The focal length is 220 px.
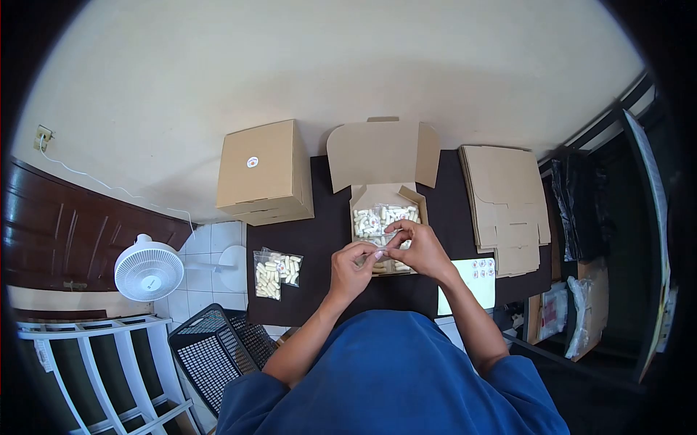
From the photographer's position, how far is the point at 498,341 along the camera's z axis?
292 millimetres

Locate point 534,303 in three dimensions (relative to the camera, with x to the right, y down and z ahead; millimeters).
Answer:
(948, 365, 763)

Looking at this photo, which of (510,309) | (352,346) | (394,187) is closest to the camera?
(352,346)

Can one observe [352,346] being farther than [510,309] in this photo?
No

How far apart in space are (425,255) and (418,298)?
1.017 ft

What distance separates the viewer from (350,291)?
0.392 meters

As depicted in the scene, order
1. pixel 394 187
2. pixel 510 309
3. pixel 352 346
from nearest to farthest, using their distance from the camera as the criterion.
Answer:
pixel 352 346 → pixel 394 187 → pixel 510 309

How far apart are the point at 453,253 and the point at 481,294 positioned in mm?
166

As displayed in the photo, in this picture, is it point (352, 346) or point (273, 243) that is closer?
point (352, 346)

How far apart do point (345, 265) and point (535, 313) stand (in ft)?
3.569

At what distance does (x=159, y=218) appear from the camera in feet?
5.014

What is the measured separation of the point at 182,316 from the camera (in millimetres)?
1318

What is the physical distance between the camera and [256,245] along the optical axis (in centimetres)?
66.6

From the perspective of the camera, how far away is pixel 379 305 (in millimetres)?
606

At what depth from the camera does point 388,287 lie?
0.597m

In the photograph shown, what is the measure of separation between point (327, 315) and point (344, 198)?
15.33 inches

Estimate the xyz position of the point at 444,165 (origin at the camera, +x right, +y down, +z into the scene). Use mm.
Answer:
(326, -212, 654)

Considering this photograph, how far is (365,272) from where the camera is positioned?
1.309ft

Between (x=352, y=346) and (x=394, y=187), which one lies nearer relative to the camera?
(x=352, y=346)

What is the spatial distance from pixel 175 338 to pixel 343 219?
0.861m

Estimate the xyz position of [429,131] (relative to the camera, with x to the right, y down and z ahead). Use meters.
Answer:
(0.229, -0.266, 0.524)

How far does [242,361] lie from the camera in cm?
87.8

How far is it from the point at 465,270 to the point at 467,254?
0.170ft
